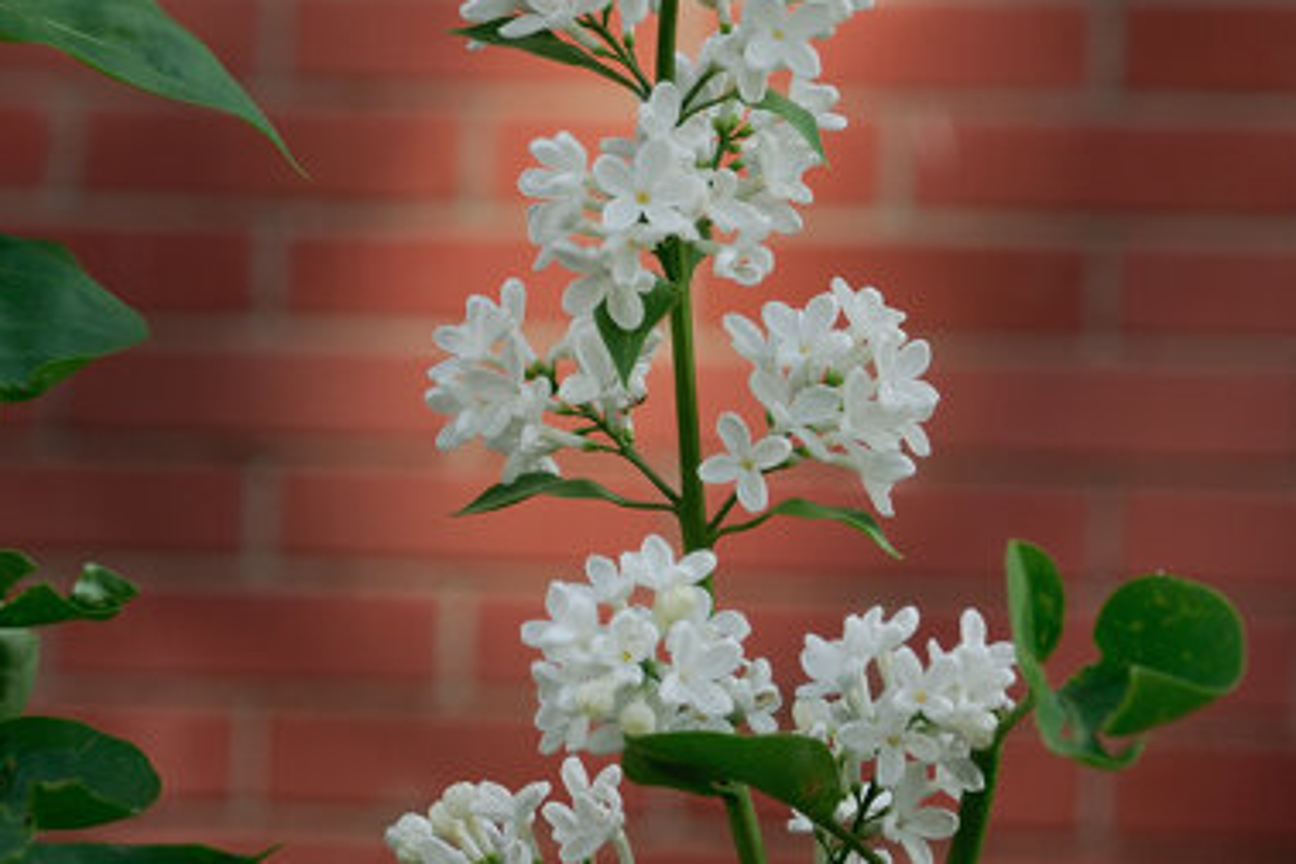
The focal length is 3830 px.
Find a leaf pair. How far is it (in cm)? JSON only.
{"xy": [1129, 663], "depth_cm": 63.9}
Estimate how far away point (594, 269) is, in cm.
65.6
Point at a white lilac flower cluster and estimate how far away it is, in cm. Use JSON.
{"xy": [663, 200], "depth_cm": 65.3}
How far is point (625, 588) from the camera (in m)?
0.648
